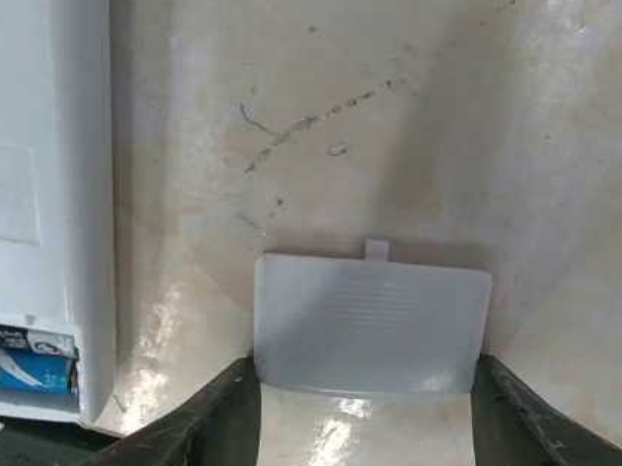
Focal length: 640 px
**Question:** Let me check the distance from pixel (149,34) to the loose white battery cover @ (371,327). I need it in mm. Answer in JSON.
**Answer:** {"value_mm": 69}

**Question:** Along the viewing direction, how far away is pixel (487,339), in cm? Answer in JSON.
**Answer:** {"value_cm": 14.1}

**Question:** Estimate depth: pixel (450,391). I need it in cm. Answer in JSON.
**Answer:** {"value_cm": 14.0}

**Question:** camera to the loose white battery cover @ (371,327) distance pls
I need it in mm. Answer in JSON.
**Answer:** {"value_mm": 134}

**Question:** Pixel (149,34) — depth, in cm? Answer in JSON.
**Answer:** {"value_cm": 11.7}

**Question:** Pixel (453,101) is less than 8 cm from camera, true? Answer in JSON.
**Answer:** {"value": false}

